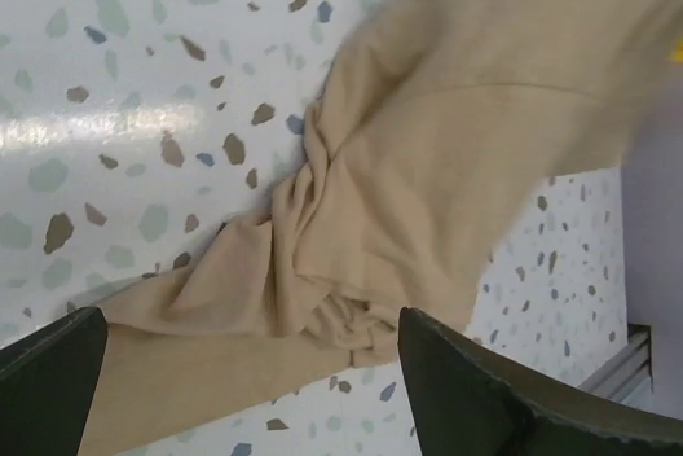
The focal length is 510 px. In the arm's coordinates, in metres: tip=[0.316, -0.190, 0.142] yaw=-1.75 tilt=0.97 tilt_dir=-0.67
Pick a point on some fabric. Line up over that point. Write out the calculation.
Fabric: pixel (506, 75)
Where the gripper would land: (109, 275)
Error right in the picture ≈ 0.221 m
Error up in the picture ≈ 0.119 m
Picture right, in the arm's axes = (cos(yaw), sin(yaw)) = (cos(-1.75), sin(-1.75)) = (-0.178, -0.984)
Picture up, in the arm's axes = (-sin(yaw), cos(yaw)) = (0.984, -0.178)
Move = error right · picture right + error up · picture up = 0.221 · (-0.178, -0.984) + 0.119 · (0.984, -0.178) = (0.078, -0.239) m
Target = tip + move = (0.316, -0.190) + (0.078, -0.239) = (0.394, -0.429) m
Length of the move = √(0.078² + (-0.239)²) = 0.251 m
Lined up before the move (within 0.02 m)? 0.251 ≥ 0.02, so no
